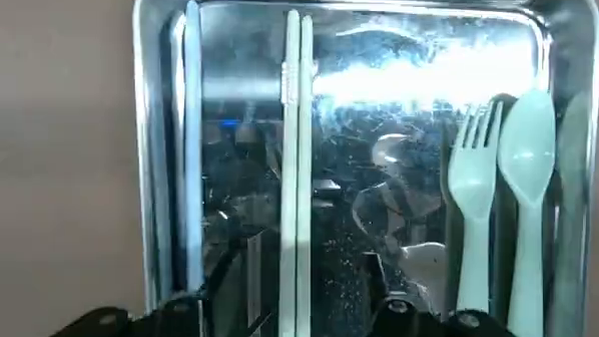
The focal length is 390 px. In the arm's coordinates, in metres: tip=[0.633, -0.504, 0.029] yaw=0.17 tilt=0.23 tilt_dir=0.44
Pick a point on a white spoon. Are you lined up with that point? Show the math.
White spoon: at (528, 159)
Spot straight below the gripper: (295, 254)
Offset right in the image: about 0.111 m
Offset up in the image: about 0.041 m
Image right, in the arm's axes = (cos(yaw), sin(yaw)) = (cos(0.17), sin(0.17)) = (0.986, 0.169)
Image up, in the arm's axes = (-sin(yaw), cos(yaw)) = (-0.169, 0.986)
Move = offset right * image right + offset up * image up = 0.111 * (0.986, 0.169) + 0.041 * (-0.169, 0.986) = (0.103, 0.059) m
Goal = tip + move = (0.633, -0.504) + (0.103, 0.059) = (0.736, -0.445) m
Distance to move = sqrt(0.103^2 + 0.059^2) = 0.119 m
Lined up (within 0.02 m)? 0.119 >= 0.02, so no
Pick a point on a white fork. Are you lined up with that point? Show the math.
White fork: at (471, 170)
Spot straight below the gripper: (295, 254)
Offset right in the image: about 0.081 m
Offset up in the image: about 0.037 m
Image right, in the arm's axes = (cos(yaw), sin(yaw)) = (cos(0.17), sin(0.17)) = (0.986, 0.169)
Image up, in the arm's axes = (-sin(yaw), cos(yaw)) = (-0.169, 0.986)
Move = offset right * image right + offset up * image up = 0.081 * (0.986, 0.169) + 0.037 * (-0.169, 0.986) = (0.074, 0.050) m
Goal = tip + move = (0.633, -0.504) + (0.074, 0.050) = (0.707, -0.454) m
Distance to move = sqrt(0.074^2 + 0.050^2) = 0.089 m
Lined up (within 0.02 m)? 0.089 >= 0.02, so no
